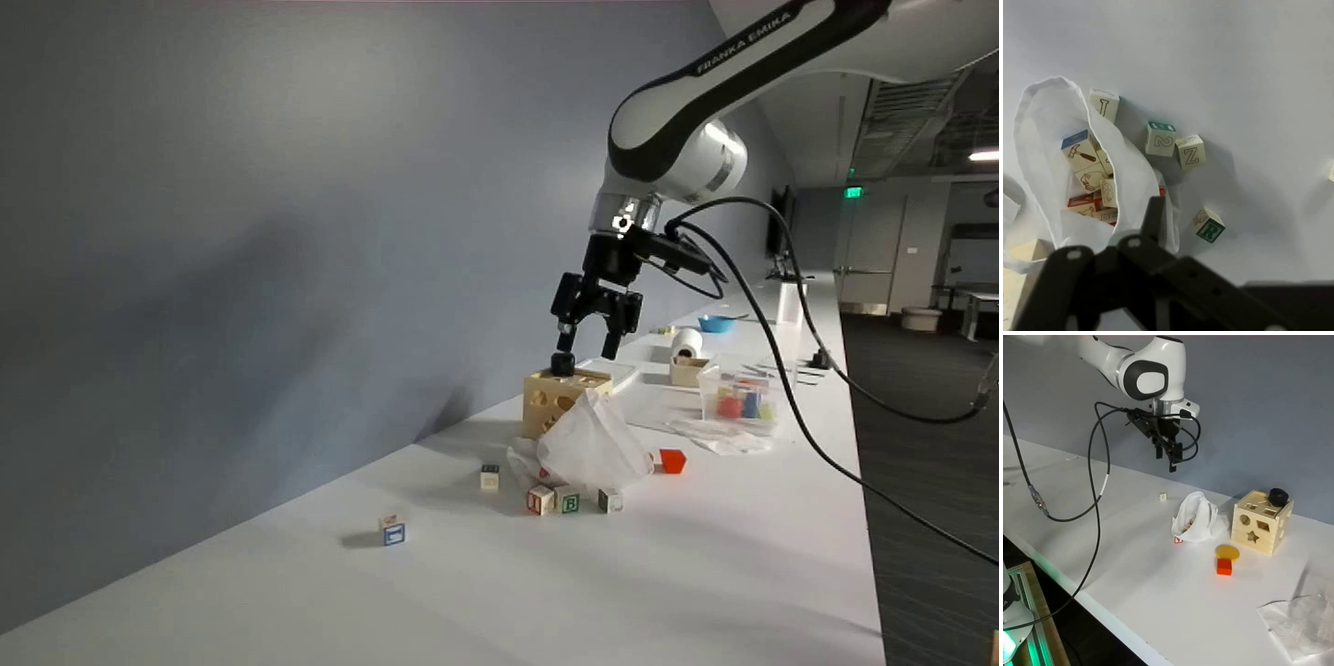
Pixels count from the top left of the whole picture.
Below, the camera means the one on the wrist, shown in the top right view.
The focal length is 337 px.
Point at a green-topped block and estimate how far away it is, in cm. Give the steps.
Location: (1161, 138)
Edges: (1159, 156), (1162, 123)
Size in pixels = sqrt((1162 - 1159)^2 + (156 - 123)^2) = 33 px
True size: about 3.7 cm
Depth = focal length * true size / size in pixels = 337 * 3.7 / 33 = 37.8 cm
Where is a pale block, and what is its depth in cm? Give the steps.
Location: (1190, 151)
Edges: (1187, 136), (1194, 167)
Size in pixels = sqrt((1194 - 1187)^2 + (167 - 136)^2) = 32 px
True size: about 3.9 cm
Depth = focal length * true size / size in pixels = 337 * 3.9 / 32 = 41.1 cm
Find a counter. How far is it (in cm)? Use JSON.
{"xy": [1265, 92], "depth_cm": 41.1}
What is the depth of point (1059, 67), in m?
0.349
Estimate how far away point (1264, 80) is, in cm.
40.5
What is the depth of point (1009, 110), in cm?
35.4
